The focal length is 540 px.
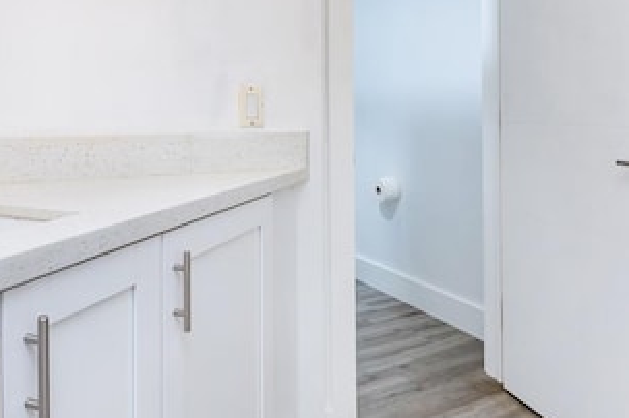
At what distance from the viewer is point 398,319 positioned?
3024 millimetres

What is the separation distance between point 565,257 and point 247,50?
4.11 feet

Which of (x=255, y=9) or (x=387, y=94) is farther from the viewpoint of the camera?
(x=387, y=94)

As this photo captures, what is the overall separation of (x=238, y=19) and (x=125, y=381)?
104 centimetres

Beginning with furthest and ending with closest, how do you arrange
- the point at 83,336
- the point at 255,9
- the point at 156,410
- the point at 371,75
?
the point at 371,75, the point at 255,9, the point at 156,410, the point at 83,336

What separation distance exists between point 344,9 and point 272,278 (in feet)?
2.92

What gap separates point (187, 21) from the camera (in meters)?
1.43

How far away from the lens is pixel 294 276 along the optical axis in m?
1.64

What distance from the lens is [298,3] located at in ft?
5.20

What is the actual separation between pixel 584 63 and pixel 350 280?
102 cm

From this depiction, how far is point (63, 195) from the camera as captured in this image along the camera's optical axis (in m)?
1.09

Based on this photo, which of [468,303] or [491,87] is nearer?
[491,87]

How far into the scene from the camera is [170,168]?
1.42 m

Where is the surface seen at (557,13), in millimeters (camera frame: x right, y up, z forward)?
(814, 664, 1766)

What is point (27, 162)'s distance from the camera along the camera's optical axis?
1.25m

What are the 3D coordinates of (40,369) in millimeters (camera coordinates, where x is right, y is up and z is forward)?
(-342, -194, 689)

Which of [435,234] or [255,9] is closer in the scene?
[255,9]

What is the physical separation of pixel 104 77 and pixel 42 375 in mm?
872

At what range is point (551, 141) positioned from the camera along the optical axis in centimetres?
186

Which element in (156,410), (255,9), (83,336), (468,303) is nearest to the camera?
(83,336)

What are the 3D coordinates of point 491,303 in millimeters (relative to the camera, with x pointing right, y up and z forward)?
(719, -367, 2311)

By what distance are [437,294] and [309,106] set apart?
1721mm

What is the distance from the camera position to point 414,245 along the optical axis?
10.5 feet
